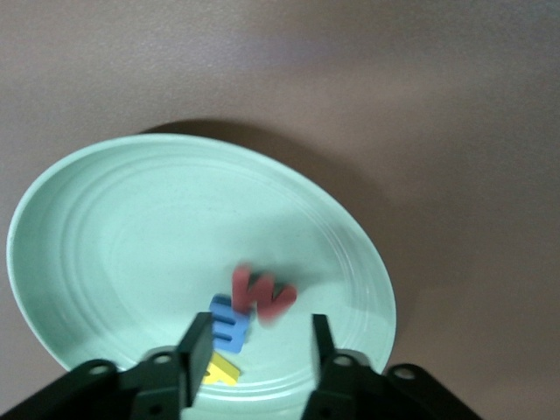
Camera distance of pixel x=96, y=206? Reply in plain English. The range from the camera to pixel x=96, y=206 is 170 mm.
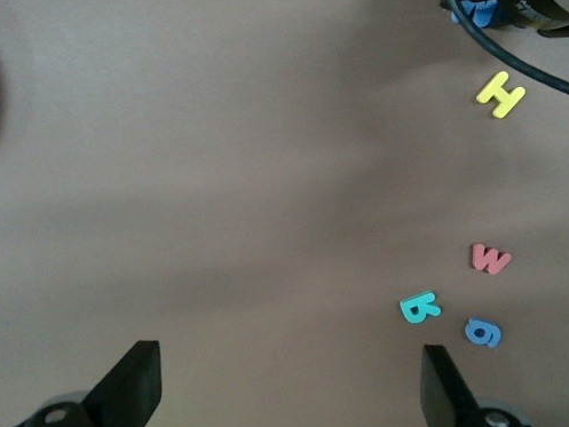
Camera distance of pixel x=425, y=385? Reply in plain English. The range from the camera to pixel x=425, y=385 is 145 mm.
